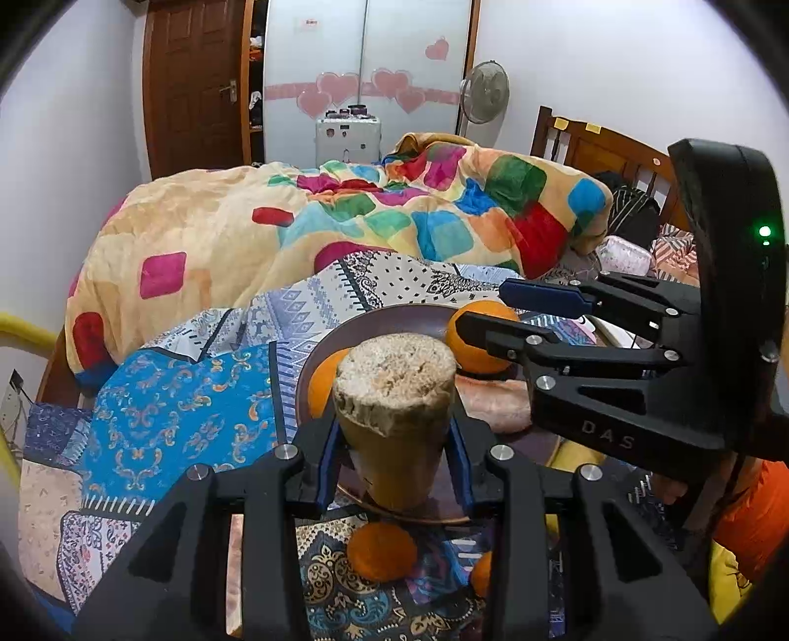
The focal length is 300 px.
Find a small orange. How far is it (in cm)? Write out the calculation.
Position in the image: (321, 381)
Edge pixels: (309, 412), (335, 352)
Size in the image = sqrt((335 - 309)^2 + (412 - 352)^2) = 65 px
Real size ≈ 4.0 cm
Distance from the camera = focal length * real size / size in the image = 300 * 4.0 / 65 = 18.5 cm
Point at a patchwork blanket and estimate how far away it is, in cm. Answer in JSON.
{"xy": [193, 241], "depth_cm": 42.7}
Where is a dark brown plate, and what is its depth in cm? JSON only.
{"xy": [538, 444], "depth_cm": 17.8}
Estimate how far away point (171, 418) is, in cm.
18.6
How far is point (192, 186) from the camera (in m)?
0.560
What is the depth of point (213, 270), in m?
0.399
